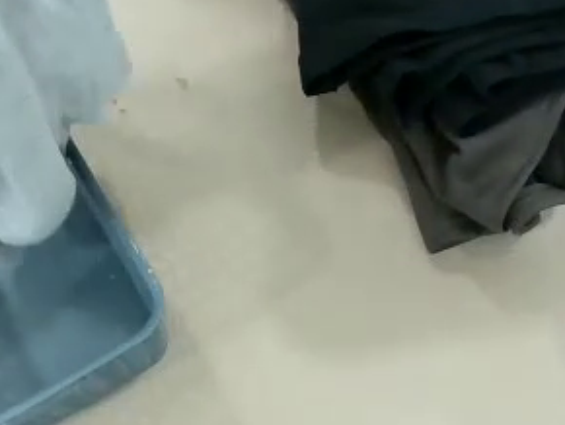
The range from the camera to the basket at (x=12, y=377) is 0.478 meters.
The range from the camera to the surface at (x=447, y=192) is 0.503 meters.
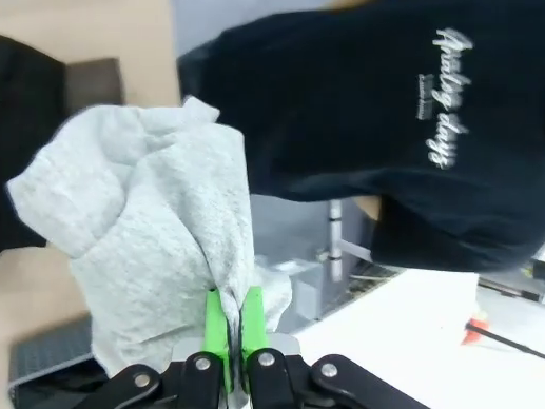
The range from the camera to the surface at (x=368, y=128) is 0.434 meters.
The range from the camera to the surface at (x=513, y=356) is 1.983 meters.
